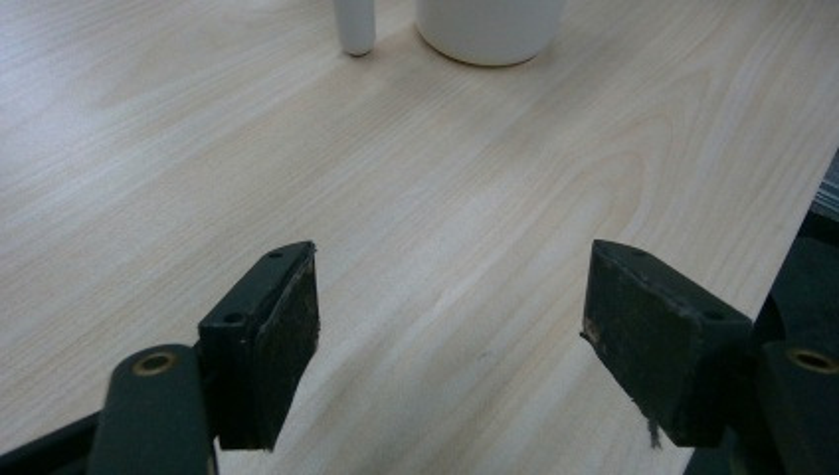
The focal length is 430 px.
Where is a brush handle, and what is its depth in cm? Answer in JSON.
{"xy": [355, 24], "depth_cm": 19.0}
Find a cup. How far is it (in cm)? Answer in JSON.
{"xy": [489, 24], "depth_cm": 18.6}
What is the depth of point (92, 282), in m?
0.136
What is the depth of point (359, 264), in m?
0.145
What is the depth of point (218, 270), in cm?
14.1
